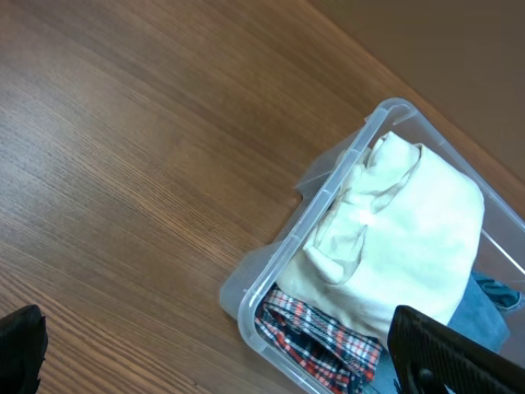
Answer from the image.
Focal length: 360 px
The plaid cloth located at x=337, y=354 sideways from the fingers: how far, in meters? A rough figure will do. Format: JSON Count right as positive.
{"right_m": 0.12}
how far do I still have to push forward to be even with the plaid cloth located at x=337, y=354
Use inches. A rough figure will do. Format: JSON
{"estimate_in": 7}
